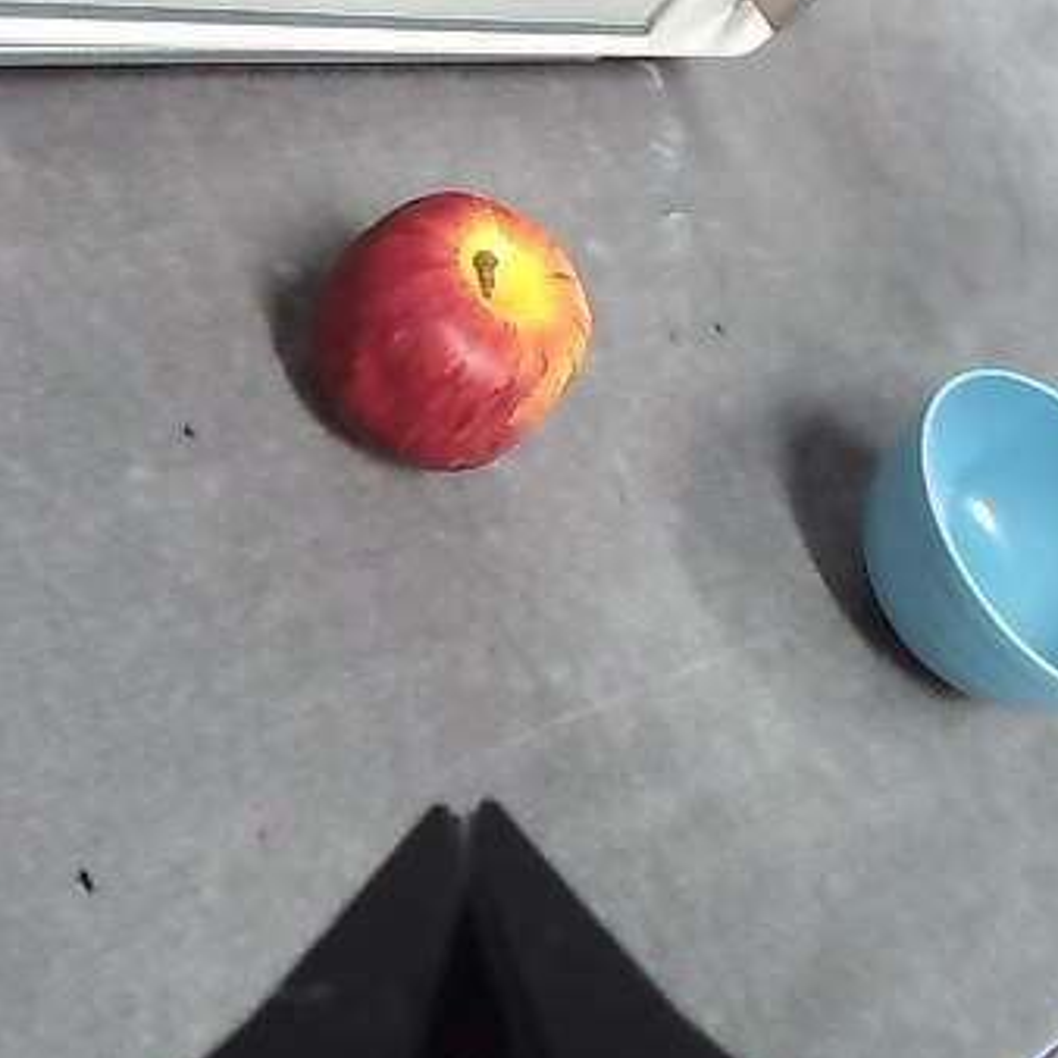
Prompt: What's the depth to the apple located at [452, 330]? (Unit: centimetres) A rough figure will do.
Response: 37

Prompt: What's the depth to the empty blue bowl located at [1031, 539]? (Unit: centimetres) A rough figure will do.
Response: 52

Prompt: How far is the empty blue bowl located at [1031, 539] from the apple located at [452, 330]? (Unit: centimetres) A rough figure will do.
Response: 27

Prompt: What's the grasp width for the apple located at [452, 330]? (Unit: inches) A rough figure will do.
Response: 3

